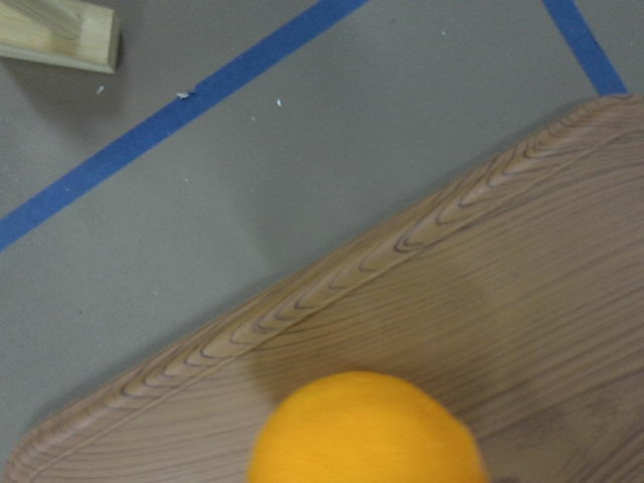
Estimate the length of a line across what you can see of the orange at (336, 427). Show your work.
True size ≈ 6.7 cm
Edge pixels: (264, 427), (466, 427)
Apparent size = 466 − 264 = 202 px
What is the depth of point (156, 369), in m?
0.175
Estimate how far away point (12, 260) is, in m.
0.183
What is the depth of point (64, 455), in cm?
17.6
